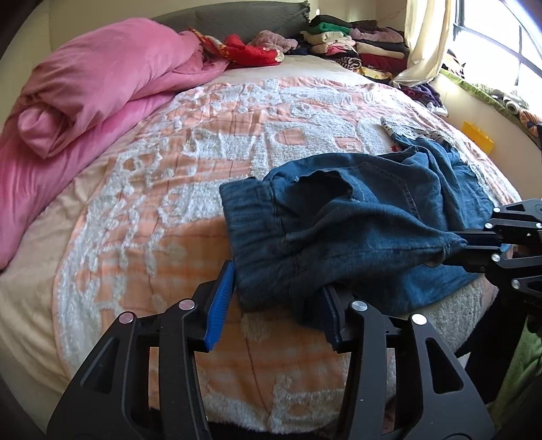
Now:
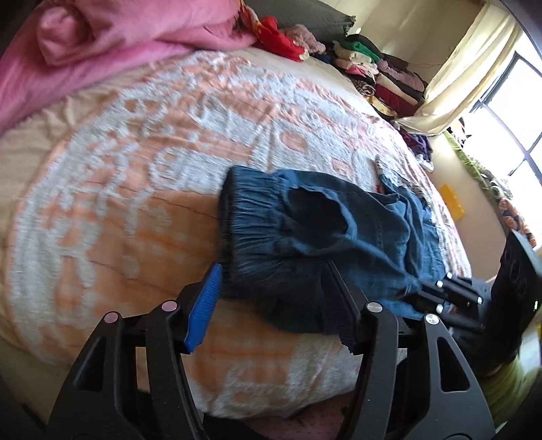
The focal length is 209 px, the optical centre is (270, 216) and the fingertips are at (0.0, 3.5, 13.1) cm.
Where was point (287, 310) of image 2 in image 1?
[315, 310]
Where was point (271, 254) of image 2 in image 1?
[269, 257]
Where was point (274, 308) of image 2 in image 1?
[304, 311]
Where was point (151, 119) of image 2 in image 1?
[149, 170]
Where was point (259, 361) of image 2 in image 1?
[307, 368]
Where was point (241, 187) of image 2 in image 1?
[230, 207]
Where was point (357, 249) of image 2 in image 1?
[367, 215]
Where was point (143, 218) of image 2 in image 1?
[159, 258]
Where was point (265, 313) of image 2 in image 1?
[298, 318]
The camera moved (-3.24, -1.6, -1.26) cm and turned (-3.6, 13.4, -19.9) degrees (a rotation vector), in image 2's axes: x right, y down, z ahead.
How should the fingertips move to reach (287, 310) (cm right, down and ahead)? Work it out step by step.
In image 1: (315, 310)
Lens distortion: small
Without the rotation = (315, 310) rotated by (3.6, -13.4, 19.9) degrees = (235, 295)
Parallax in x = 235 - 287 = -52 px
Pixels from centre = 235 - 270 = -35 px
Depth = (focal length × move right - pixels from centre × move ahead) / parallax = (209 × (-3.24) - (-35) × (-1.26)) / (-52) = (-677.16 - 44.1) / (-52) = -721.26 / (-52) = 13.9 cm
Right of the camera ≈ 1.2 cm
Down from the camera ≈ 6.7 cm
From the fingertips = (right, down, depth) - fingertips = (1.2, 6.7, 13.9) - (0.0, 3.5, 13.1) = (1.2, 3.2, 0.8) cm
If I closed now, would that point be between the fingertips? no
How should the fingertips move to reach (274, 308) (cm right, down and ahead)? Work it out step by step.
In image 1: (304, 311)
Lens distortion: small
Without the rotation = (304, 311) rotated by (3.6, -13.4, 19.9) degrees = (224, 294)
Parallax in x = 224 - 274 = -50 px
Pixels from centre = 224 - 270 = -46 px
Depth = (focal length × move right - pixels from centre × move ahead) / parallax = (209 × (-3.24) - (-46) × (-1.26)) / (-50) = (-677.16 - 57.96) / (-50) = -735.12 / (-50) = 14.7 cm
Right of the camera ≈ 0.3 cm
Down from the camera ≈ 7.0 cm
From the fingertips = (right, down, depth) - fingertips = (0.3, 7.0, 14.7) - (0.0, 3.5, 13.1) = (0.3, 3.5, 1.6) cm
If I closed now, would that point be between the fingertips? no
